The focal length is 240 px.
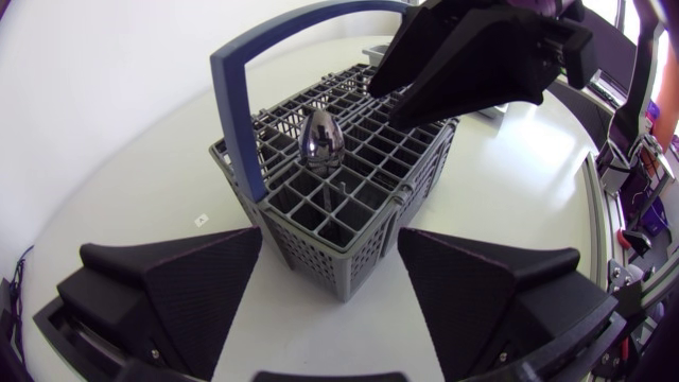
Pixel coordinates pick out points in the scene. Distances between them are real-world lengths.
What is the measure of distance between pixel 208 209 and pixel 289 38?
0.65 meters

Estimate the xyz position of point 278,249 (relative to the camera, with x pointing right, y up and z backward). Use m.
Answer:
(-0.043, -0.065, -0.194)

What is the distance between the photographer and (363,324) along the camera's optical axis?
0.19 metres

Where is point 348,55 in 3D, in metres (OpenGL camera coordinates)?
(0.057, 0.350, -0.655)

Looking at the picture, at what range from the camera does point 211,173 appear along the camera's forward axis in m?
0.34

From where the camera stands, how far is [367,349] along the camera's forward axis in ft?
0.56

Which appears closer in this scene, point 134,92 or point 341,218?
point 341,218

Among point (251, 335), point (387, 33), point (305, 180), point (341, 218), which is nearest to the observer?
point (341, 218)

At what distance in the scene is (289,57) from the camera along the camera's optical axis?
0.67m

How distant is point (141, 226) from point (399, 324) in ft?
1.17

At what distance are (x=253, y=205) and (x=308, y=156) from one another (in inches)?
1.86

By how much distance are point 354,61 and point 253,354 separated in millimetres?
672

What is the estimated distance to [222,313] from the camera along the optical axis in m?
0.07

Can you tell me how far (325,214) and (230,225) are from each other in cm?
18.4

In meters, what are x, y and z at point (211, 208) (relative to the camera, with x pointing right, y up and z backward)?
(-0.157, -0.047, -0.291)

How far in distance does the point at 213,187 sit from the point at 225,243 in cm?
27.7

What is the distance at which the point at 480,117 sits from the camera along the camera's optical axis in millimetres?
404

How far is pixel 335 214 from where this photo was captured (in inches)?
5.22

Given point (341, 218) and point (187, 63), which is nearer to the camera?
point (341, 218)

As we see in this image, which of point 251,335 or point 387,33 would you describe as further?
point 387,33

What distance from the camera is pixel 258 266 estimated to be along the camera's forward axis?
0.763 feet

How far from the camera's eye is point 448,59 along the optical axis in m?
0.08

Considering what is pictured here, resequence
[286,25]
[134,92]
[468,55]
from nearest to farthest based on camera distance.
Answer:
[468,55] < [286,25] < [134,92]
